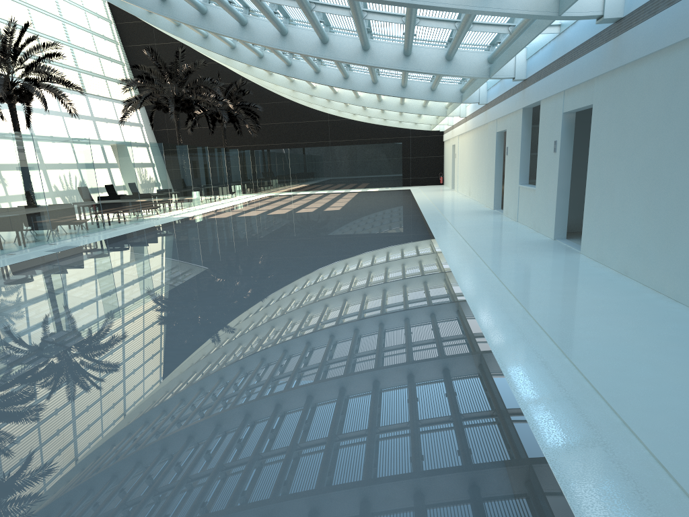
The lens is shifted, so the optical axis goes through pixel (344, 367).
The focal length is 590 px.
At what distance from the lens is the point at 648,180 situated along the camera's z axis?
703cm

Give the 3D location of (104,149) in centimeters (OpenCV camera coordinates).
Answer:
(-732, -667, 1790)

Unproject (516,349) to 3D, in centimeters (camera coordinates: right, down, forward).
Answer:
(151, -16, 514)

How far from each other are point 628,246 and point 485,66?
7.80 m

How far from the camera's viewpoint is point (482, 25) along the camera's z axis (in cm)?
1059

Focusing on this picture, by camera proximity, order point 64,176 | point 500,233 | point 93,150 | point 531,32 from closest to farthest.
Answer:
point 531,32, point 500,233, point 64,176, point 93,150

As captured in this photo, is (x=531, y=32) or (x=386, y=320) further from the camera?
(x=531, y=32)

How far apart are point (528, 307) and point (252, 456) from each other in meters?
4.06

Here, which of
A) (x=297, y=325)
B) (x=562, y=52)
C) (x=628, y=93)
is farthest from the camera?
(x=562, y=52)

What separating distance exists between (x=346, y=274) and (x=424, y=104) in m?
17.8

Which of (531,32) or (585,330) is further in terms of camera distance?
(531,32)

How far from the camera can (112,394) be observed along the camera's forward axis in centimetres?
458

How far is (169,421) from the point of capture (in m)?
4.03

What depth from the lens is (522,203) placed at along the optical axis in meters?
14.2

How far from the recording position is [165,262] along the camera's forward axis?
11247 millimetres

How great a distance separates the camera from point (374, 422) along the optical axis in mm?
3867

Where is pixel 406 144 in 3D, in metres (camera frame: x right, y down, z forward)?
(3.90, -14.16, 37.21)

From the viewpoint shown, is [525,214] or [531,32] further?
[525,214]

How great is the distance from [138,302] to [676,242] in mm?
6533

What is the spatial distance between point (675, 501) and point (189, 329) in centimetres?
495

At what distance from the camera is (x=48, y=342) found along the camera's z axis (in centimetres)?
612

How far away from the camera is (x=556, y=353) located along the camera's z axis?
4.94 metres

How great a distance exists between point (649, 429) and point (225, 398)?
2.86 m
